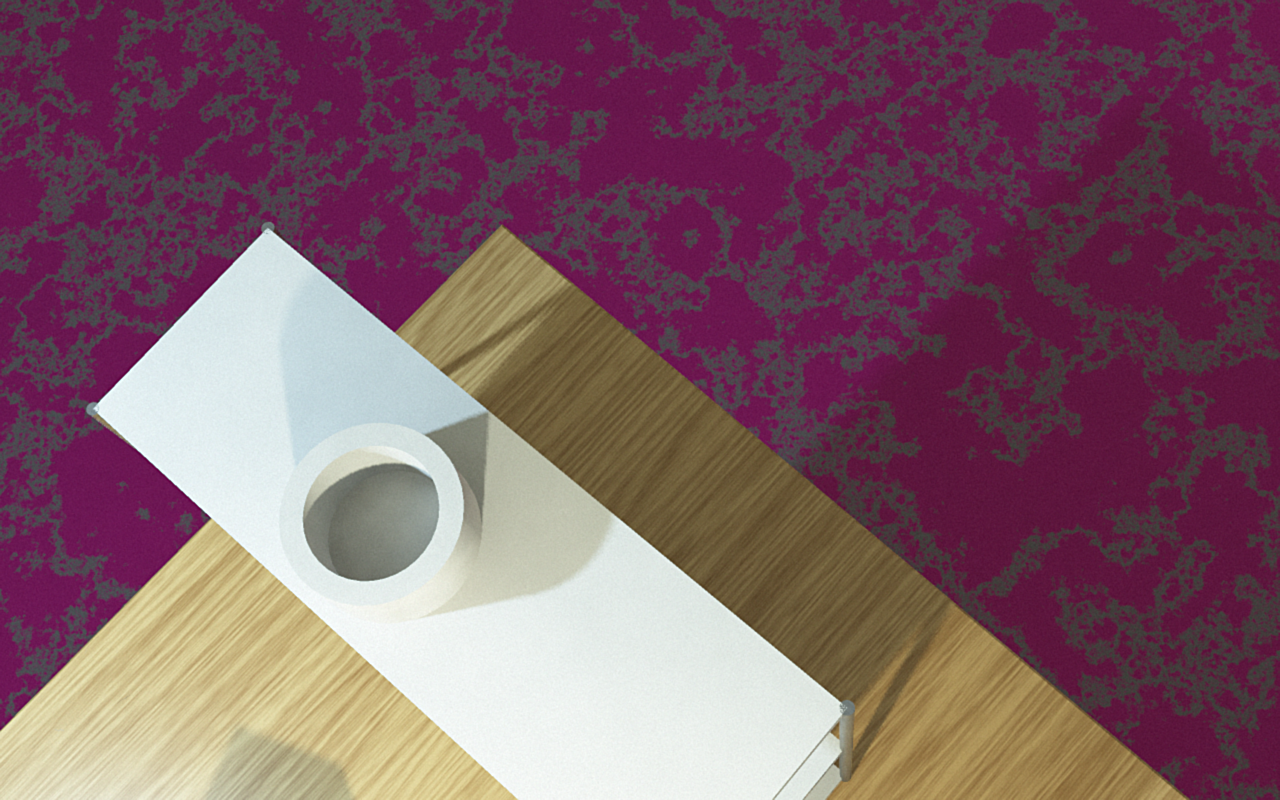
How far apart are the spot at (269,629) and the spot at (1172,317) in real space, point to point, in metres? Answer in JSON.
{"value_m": 1.43}
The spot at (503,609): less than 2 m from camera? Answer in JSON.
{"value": true}
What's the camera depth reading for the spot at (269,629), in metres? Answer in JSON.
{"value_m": 1.28}
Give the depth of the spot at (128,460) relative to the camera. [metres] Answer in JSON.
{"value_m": 2.36}
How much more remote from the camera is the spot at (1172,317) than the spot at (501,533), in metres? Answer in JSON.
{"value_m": 1.32}
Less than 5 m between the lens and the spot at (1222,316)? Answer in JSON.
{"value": true}
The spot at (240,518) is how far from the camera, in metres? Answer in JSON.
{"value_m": 0.96}
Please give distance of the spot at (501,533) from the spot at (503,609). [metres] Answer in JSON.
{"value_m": 0.04}
